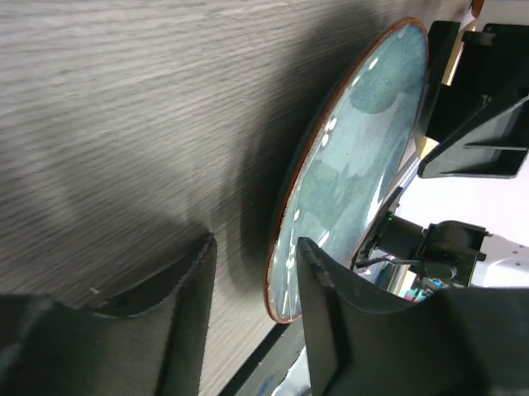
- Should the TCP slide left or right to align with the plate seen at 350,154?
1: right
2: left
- 1
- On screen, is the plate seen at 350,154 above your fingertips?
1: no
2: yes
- 2
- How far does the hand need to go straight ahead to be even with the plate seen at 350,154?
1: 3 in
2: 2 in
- 1
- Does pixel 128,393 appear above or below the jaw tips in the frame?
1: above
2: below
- 2
